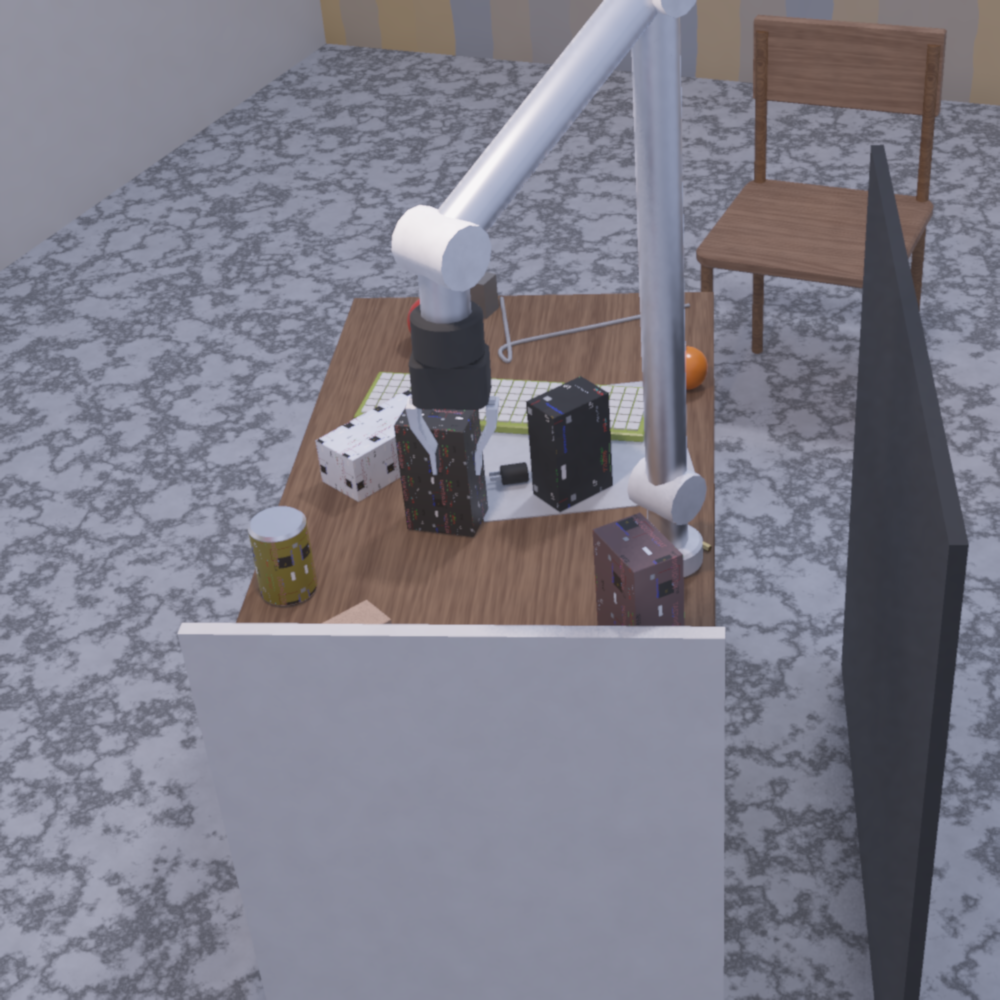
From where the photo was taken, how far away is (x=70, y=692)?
326.1cm

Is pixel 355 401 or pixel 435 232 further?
pixel 355 401

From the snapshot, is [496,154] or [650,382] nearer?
[496,154]

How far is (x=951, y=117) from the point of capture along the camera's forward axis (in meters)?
5.23

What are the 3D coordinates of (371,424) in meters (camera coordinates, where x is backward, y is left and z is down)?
(-2.324, 0.181, -0.106)

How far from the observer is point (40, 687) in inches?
129.15

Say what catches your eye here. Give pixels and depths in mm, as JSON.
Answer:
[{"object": "box", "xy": [637, 575], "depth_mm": 1836}]

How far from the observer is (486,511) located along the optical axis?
7.358 feet

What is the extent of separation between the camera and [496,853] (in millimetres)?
2057

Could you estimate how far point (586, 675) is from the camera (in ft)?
6.14

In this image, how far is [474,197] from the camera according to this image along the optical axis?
5.294 ft

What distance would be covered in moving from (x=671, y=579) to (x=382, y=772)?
1.421 feet

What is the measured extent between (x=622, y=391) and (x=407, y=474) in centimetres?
42.6

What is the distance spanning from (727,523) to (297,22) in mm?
3297

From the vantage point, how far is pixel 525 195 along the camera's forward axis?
499.6cm

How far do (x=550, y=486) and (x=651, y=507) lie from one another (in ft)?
0.69

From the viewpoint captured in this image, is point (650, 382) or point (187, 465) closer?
point (650, 382)

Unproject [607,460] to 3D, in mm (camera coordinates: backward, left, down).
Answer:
(-2244, -146, -54)
